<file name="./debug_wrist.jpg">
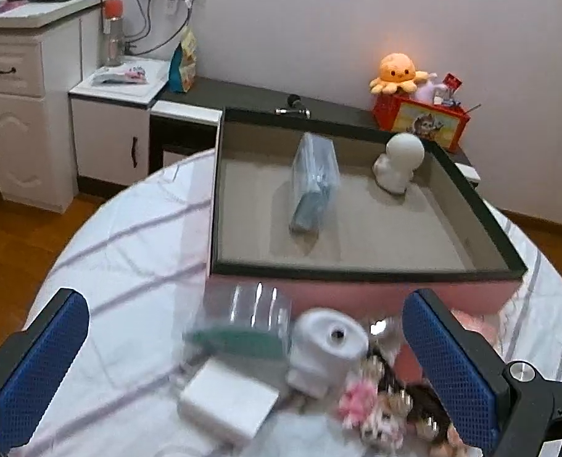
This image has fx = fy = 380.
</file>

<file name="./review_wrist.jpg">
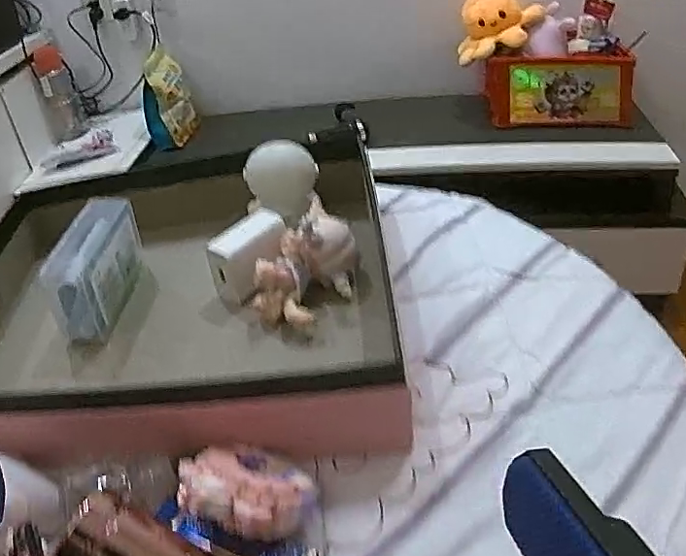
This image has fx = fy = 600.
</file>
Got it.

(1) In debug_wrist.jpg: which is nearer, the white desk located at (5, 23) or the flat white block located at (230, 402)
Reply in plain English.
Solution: Between the white desk located at (5, 23) and the flat white block located at (230, 402), the lens is nearest to the flat white block.
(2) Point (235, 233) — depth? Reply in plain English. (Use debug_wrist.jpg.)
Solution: The range from the camera to point (235, 233) is 32.9 cm.
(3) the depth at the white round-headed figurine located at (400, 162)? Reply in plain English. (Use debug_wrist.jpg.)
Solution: The distance from the camera to the white round-headed figurine located at (400, 162) comes out to 41.0 cm.
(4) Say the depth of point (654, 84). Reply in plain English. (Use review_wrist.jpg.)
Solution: The depth of point (654, 84) is 129.9 cm.
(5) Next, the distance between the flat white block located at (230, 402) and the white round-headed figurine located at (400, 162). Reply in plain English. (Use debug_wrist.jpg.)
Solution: The direct distance between the flat white block located at (230, 402) and the white round-headed figurine located at (400, 162) works out to 31.5 cm.
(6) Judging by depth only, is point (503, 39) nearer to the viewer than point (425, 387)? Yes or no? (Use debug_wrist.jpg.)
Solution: No
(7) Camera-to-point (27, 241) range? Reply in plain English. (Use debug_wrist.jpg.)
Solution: The z-distance from the camera to point (27, 241) is 107.3 cm.
